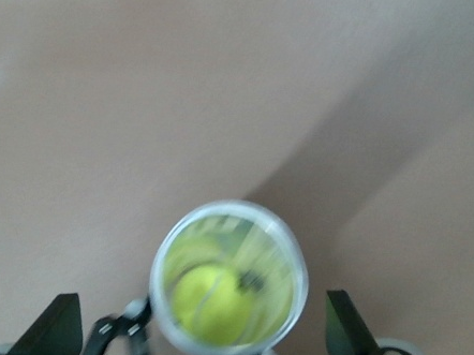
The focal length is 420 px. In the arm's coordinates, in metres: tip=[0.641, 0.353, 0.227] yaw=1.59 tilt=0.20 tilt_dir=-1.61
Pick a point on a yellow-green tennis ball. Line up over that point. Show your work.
Yellow-green tennis ball: pixel (210, 306)
Going straight down, the gripper lands at: (232, 247)
Offset right in the picture ≈ -0.010 m
Offset up in the picture ≈ -0.029 m
Picture right, in the arm's axes = (cos(yaw), sin(yaw)) = (cos(1.59), sin(1.59)) = (-0.019, 1.000)
Picture up, in the arm's axes = (-sin(yaw), cos(yaw)) = (-1.000, -0.019)
Move = offset right × picture right + offset up × picture up = -0.010 × (-0.019, 1.000) + (-0.029) × (-1.000, -0.019) = (0.029, -0.009) m
Target = tip + move = (0.641, 0.353) + (0.029, -0.009) = (0.670, 0.344) m
Distance to move = √(0.029² + (-0.009)²) = 0.030 m
Lined up before moving (within 0.02 m)? 0.030 ≥ 0.02, so no
